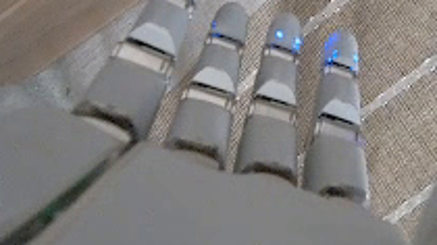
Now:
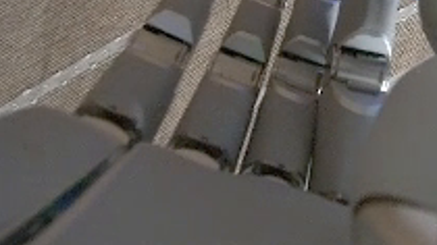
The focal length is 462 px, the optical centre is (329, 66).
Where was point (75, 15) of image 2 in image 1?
out of view
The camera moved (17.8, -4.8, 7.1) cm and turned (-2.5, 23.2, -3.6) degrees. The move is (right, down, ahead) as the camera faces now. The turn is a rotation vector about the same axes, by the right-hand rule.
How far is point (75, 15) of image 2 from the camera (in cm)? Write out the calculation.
Match in image 1: out of view, so can't triangulate
Depth by eye ~ 42.2 cm
